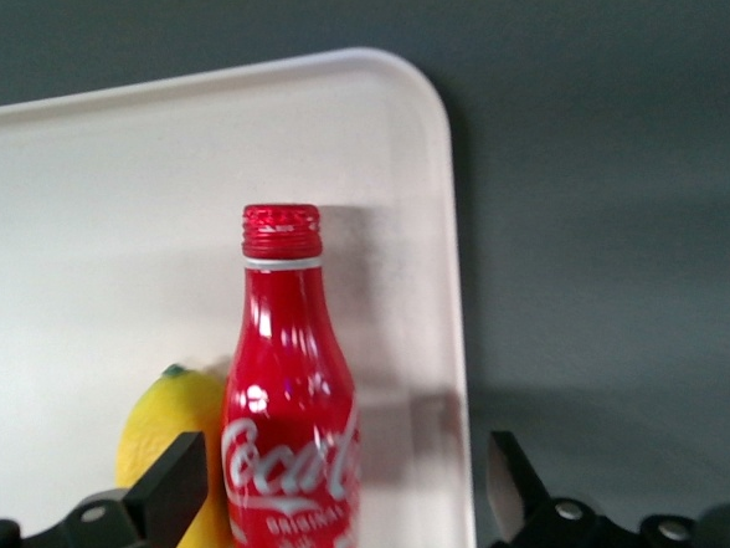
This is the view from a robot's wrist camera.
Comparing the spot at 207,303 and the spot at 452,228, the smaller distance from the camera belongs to the spot at 452,228.
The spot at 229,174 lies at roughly 21.2 centimeters from the camera.
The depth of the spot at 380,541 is 21.7 centimeters.
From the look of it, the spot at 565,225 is 18.7 centimeters from the camera.
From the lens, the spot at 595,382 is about 19.2 centimeters away.
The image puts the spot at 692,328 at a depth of 18.3 centimeters.
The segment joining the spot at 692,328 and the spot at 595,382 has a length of 4.2 centimeters.
